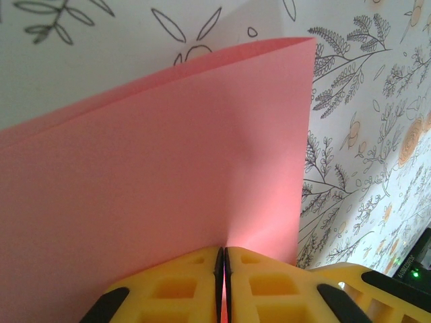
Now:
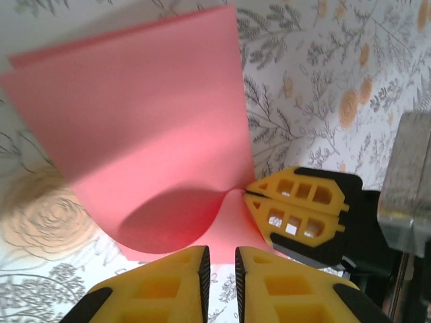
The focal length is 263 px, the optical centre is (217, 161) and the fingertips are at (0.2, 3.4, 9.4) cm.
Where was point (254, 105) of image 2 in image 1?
[309, 170]
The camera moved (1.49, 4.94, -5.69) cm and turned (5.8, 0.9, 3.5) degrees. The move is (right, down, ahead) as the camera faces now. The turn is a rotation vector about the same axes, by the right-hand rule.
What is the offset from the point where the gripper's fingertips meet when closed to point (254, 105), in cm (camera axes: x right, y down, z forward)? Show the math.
Same point in image 1: (309, 170)
Lens distortion: small
Corrected for the turn = (309, 170) rotated by (-5.8, -0.9, -3.5) degrees = (306, 191)
Shift in y = 191 - 105 = 86 px
Pixels from centre = 191 - 161 = 30 px
Depth = (focal length × move down - pixels from centre × move ahead) / shift = (263 × 4.94 - 30 × (-5.69)) / 86 = (1299.22 - (-170.7)) / 86 = 1469.92 / 86 = 17.1 cm
Right of the camera = (x - centre x) × depth / focal length = (254 - 217) × 17.1 / 263 = 2.4 cm
Down from the camera = (y - centre y) × depth / focal length = (105 - 161) × 17.1 / 263 = -3.6 cm
From the fingertips = (right, down, depth) - fingertips = (2.4, -3.6, 17.1) - (0.2, 3.4, 9.4) = (2.2, -7.0, 7.7) cm
Would the fingertips close on that exact spot? no
